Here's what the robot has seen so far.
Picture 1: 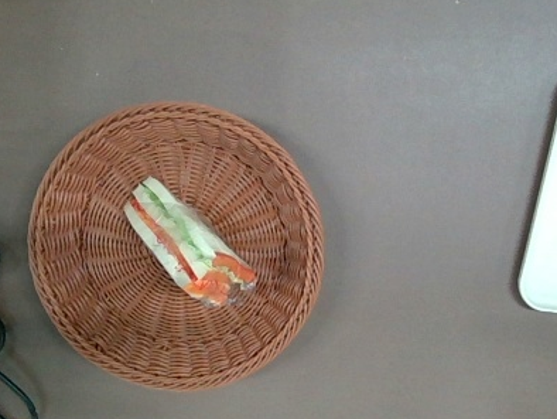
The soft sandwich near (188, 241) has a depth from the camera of 0.50 m.
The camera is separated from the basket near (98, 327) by 0.57 m.
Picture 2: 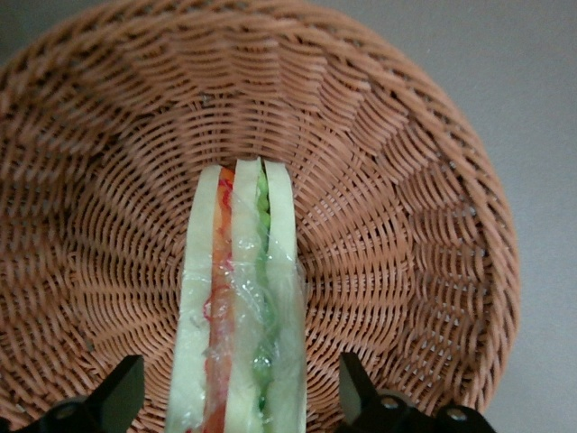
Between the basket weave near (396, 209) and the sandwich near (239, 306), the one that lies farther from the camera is the basket weave.
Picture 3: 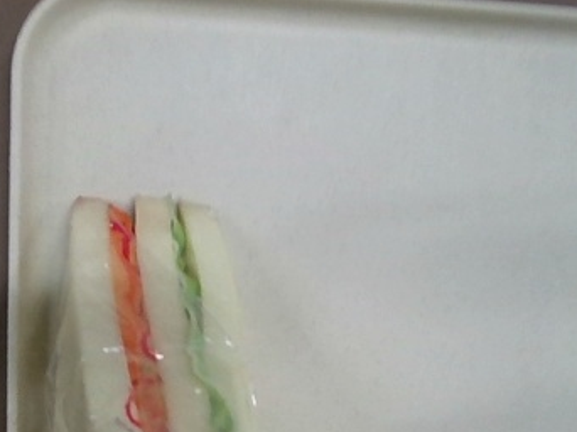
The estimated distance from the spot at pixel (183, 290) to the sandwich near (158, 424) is 0.04 m.
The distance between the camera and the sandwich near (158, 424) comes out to 0.15 m.
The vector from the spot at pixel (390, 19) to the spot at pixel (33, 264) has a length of 0.16 m.
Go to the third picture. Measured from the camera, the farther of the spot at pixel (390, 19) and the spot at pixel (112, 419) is the spot at pixel (390, 19).
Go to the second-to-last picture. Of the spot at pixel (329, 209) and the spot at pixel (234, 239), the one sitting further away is the spot at pixel (329, 209).
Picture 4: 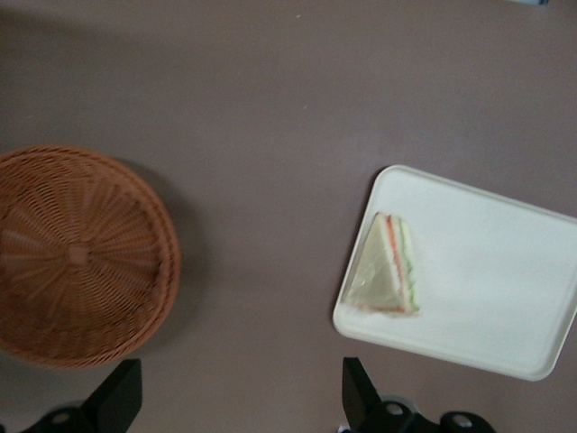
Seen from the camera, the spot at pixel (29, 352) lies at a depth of 0.46 m.
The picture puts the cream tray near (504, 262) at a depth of 0.54 m.
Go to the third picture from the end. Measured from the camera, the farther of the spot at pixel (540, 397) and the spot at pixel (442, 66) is the spot at pixel (540, 397).
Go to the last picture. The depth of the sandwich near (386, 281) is 0.52 m.
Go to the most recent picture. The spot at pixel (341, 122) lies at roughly 0.50 m from the camera.
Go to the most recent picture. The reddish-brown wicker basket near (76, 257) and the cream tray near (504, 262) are 0.63 m apart.
